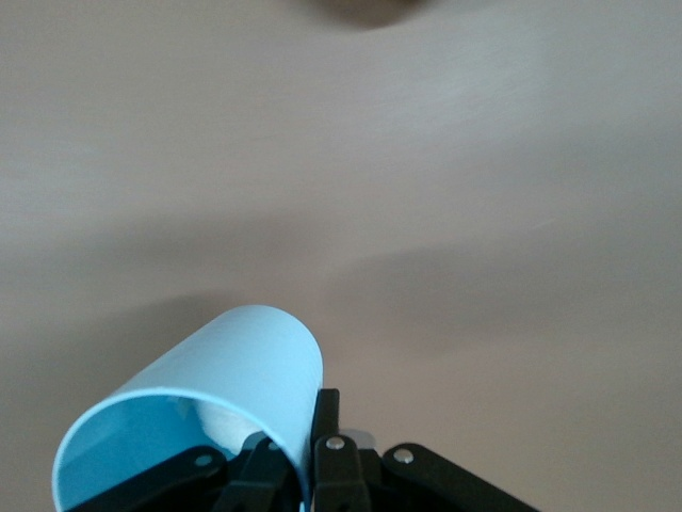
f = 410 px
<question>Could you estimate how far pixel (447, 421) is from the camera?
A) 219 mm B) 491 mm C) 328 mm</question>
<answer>C</answer>
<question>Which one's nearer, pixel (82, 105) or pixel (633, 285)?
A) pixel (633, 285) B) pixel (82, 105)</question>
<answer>B</answer>
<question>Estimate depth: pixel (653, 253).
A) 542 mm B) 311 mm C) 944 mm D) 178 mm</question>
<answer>B</answer>
